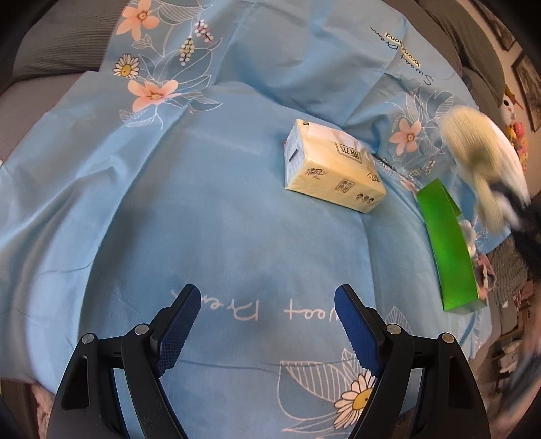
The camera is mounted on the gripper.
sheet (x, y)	(x=168, y=202)
